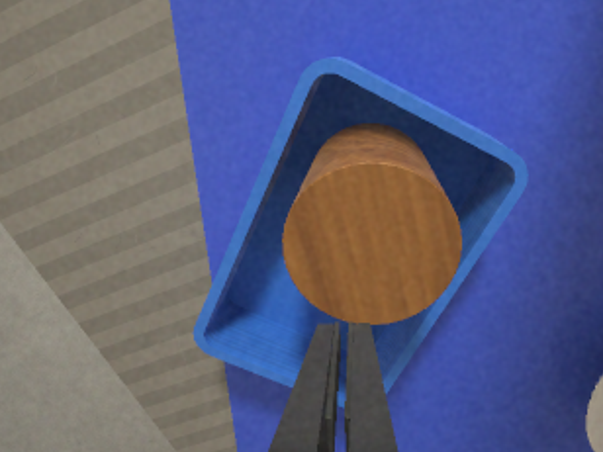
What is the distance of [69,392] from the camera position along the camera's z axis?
4.077 feet

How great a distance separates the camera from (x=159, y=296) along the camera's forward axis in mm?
245

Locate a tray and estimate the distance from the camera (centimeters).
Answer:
[261, 284], 22.8 centimeters

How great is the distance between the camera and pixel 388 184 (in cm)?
12.3

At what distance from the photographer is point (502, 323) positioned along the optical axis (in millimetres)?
221

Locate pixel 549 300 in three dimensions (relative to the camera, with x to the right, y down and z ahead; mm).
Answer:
(131, 40, 212)

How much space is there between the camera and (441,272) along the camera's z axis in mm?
132

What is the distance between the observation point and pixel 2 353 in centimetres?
121.6

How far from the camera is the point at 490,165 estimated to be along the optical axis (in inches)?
7.24

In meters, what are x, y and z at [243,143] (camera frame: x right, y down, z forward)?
(-0.026, -0.038, 0.204)

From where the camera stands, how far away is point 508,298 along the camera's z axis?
21.5cm

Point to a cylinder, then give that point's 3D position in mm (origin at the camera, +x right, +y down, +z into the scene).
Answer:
(371, 229), at (22, 1, 130)
